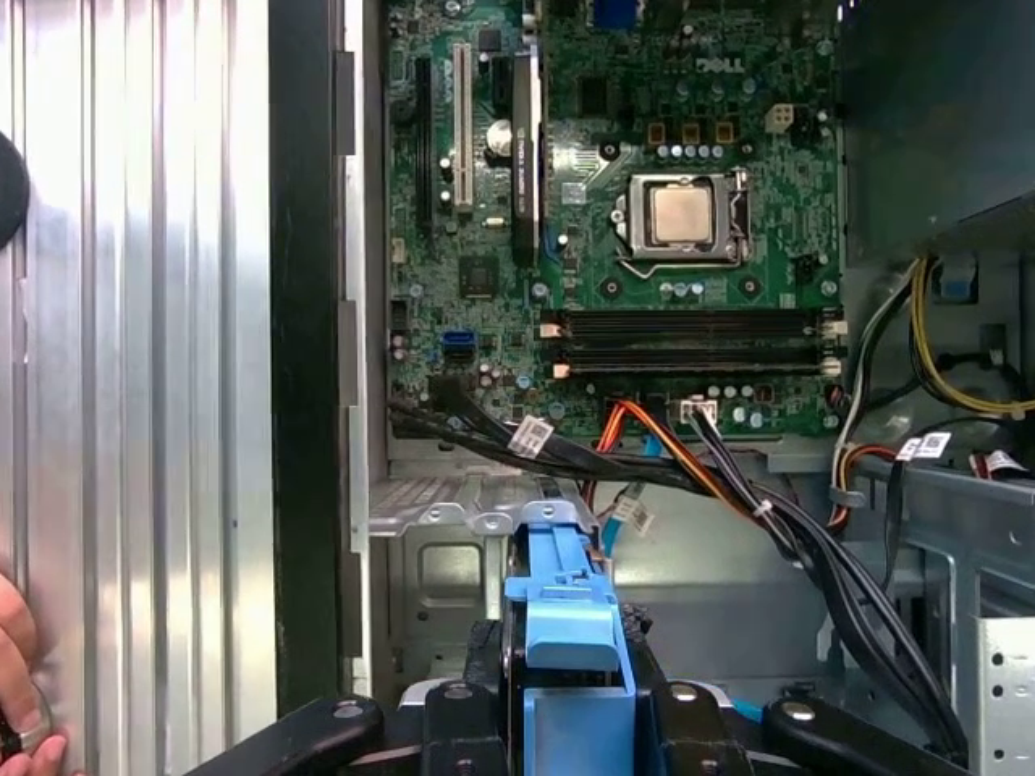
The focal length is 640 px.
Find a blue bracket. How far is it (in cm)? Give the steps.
Location: (579, 731)
Edge pixels: (526, 656), (626, 645)
Span in pixels = sqrt((626 - 526)^2 + (656 - 645)^2) = 101 px
True span: about 1.9 cm
Depth = focal length * true span / span in pixels = 640 * 1.9 / 101 = 12.0 cm
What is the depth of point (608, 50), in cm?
34.8
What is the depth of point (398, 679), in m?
0.35
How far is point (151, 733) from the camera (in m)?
0.36
